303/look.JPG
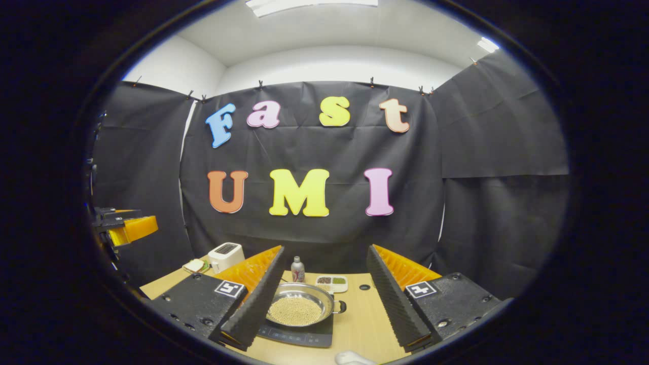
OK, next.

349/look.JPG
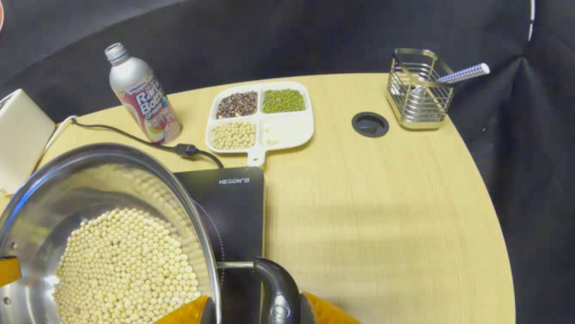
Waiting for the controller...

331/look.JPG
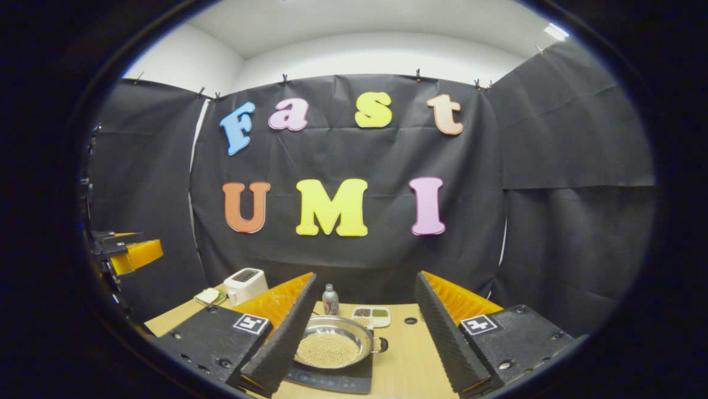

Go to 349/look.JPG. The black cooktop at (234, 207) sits 272 mm from the camera.
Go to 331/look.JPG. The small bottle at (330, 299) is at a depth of 653 mm.
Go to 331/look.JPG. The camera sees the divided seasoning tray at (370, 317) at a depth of 664 mm.
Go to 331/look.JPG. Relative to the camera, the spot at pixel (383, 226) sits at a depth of 903 mm.
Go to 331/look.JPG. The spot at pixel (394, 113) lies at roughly 946 mm from the camera.
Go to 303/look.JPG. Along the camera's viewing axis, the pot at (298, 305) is 463 mm out.
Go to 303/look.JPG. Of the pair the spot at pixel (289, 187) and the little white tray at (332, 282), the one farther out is the spot at pixel (289, 187).
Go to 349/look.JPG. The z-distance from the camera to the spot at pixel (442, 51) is 521 mm.
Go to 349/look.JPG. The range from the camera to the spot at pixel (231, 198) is 279 mm.
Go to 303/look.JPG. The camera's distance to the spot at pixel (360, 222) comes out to 903 mm.
